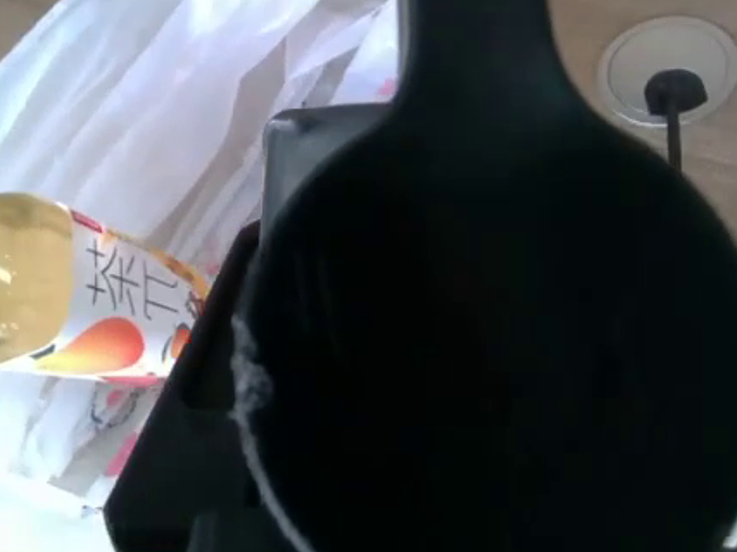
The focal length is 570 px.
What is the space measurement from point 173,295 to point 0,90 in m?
0.114

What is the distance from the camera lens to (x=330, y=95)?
329 millimetres

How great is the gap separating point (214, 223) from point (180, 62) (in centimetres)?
9.2

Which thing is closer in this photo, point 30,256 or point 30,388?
point 30,256

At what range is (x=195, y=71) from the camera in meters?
0.291

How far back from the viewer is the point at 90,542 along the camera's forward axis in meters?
0.230

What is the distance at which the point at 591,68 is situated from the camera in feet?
0.974

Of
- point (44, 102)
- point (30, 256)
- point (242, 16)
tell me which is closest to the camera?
point (30, 256)

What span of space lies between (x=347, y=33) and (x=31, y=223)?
21.3 cm

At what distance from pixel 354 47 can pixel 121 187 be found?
155mm

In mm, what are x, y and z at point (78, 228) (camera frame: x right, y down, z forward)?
(-110, -18, 204)

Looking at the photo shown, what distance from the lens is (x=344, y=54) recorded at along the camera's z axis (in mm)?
327

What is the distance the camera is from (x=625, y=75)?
0.291 metres

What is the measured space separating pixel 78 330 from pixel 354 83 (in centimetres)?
20.7

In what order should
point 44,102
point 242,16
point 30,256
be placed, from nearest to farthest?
1. point 30,256
2. point 44,102
3. point 242,16

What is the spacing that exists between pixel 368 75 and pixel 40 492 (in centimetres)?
28.1

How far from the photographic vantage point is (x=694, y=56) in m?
0.284

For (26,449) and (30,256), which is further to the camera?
(26,449)

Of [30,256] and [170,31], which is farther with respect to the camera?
[170,31]

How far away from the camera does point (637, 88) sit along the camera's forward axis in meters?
0.287

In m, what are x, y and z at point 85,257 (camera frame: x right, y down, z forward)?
(-0.107, -0.007, 0.203)

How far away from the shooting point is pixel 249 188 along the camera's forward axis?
331 mm

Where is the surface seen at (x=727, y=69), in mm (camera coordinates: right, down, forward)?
(168, -97, 278)
